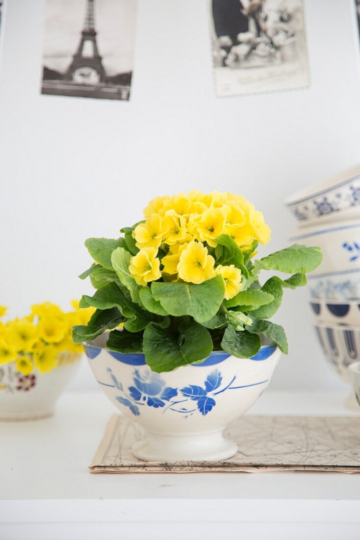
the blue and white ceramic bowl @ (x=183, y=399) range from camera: 58.9 centimetres
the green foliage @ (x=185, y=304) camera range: 55.2 centimetres
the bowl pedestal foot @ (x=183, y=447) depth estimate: 61.2 centimetres
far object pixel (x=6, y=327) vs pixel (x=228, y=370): Pixel (x=6, y=327)
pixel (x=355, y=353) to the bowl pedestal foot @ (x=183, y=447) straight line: 23.1 centimetres
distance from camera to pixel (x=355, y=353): 76.3 centimetres
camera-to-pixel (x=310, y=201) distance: 75.8 centimetres
